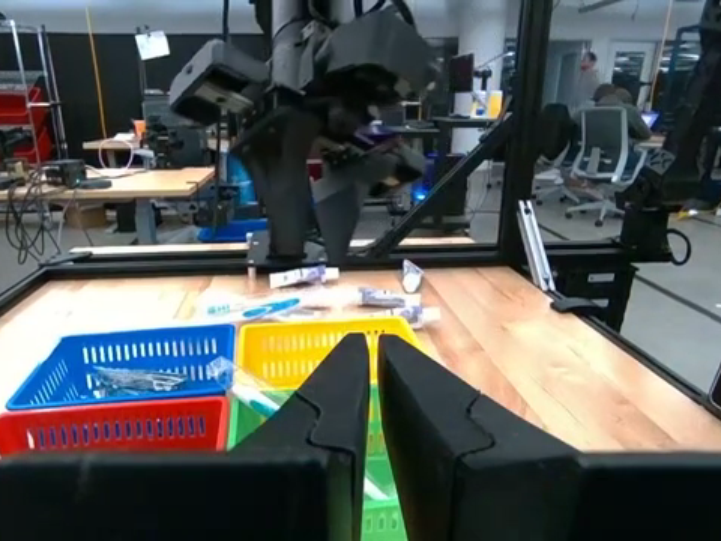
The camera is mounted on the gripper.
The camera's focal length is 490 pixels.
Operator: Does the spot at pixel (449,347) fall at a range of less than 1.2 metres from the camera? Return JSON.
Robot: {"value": true}
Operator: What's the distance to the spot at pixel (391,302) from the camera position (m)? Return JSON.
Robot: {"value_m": 0.614}
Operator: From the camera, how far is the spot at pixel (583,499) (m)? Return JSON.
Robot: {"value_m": 0.036}
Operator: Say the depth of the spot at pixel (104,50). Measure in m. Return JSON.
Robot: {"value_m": 3.325}
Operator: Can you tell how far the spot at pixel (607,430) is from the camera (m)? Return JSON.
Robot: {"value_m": 0.394}
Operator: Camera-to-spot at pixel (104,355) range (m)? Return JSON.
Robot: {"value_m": 0.406}
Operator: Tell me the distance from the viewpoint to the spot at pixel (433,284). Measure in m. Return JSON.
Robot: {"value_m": 0.709}
